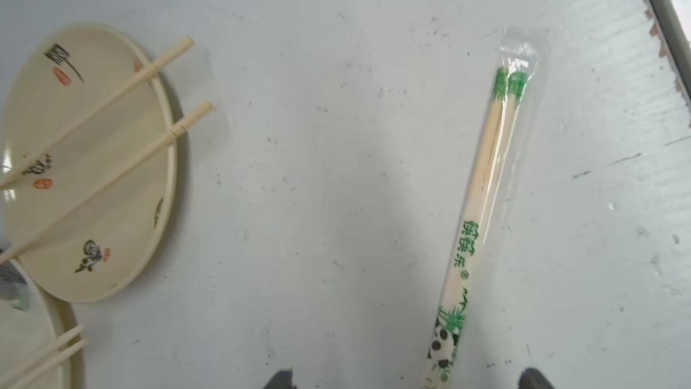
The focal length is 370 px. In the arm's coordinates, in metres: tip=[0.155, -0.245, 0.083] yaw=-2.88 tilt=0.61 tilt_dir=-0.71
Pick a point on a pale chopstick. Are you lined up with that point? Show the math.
Pale chopstick: at (6, 178)
Going straight down, the gripper lands at: (450, 299)
Offset right in the image ≈ -0.282 m
Offset up in the image ≈ 0.052 m
Image right, in the arm's axes = (cos(yaw), sin(yaw)) = (cos(-2.88), sin(-2.88)) = (-0.966, -0.259)
Image up, in the arm's axes = (-sin(yaw), cos(yaw)) = (0.259, -0.966)
Move = offset right · image right + offset up · image up = -0.282 · (-0.966, -0.259) + 0.052 · (0.259, -0.966) = (0.286, 0.023) m
Target = tip + move = (0.155, -0.245) + (0.286, 0.023) = (0.441, -0.222) m
Distance to move = √(0.286² + 0.023²) = 0.287 m
Lined up (within 0.02 m)? 0.287 ≥ 0.02, so no
